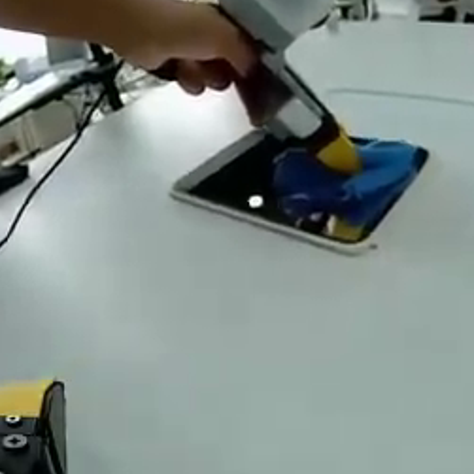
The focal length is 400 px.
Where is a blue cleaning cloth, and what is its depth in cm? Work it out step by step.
Location: (310, 191)
Edge pixels: (274, 183), (408, 183)
Apparent span = 408 - 274 = 134 px
Physical span: about 11.7 cm
Distance from the camera = focal length * physical span / apparent span = 400 * 11.7 / 134 = 34.9 cm
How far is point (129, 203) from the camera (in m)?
0.43
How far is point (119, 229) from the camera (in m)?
0.38
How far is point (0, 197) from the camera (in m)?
0.58
